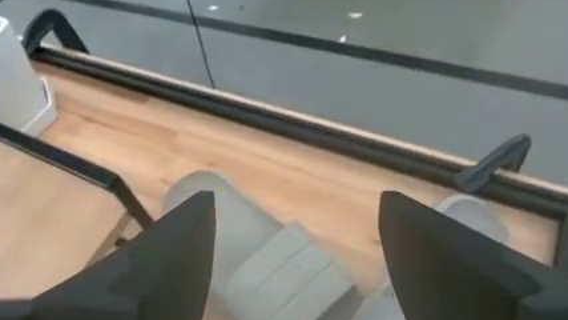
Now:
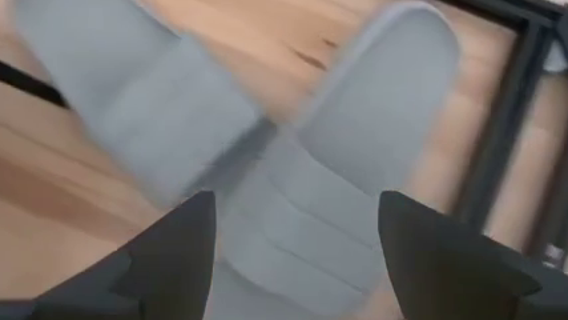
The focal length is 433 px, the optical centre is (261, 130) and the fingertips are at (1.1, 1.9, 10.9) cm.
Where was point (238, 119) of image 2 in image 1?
[336, 283]
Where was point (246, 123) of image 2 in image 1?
[343, 288]
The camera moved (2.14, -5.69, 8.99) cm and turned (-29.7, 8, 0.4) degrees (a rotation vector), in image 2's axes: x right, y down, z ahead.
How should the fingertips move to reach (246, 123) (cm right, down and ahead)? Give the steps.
In image 1: (343, 288)
Lens distortion: small
With the camera's turn undone = (343, 288) rotated by (29.7, -8, -0.4) degrees = (278, 55)
Disparity in y = 55 - 123 = -68 px
Pixels from centre = 55 - 130 = -75 px
Depth = (focal length · move down - pixels from centre · move ahead) / disparity = (433 · (-5.69) - (-75) · 8.99) / (-68) = (-2463.77 - (-674.25)) / (-68) = -1789.52 / (-68) = 26.3 cm
Right of the camera = (x - centre x) · depth / focal length = (246 - 261) · 26.3 / 433 = -0.9 cm
Down from the camera = (y - centre y) · depth / focal length = (123 - 130) · 26.3 / 433 = -0.4 cm
From the fingertips = (right, down, depth) - fingertips = (-0.9, -0.4, 26.3) - (1.1, 1.9, 10.9) = (-2.0, -2.3, 15.4) cm
Between the fingers? no
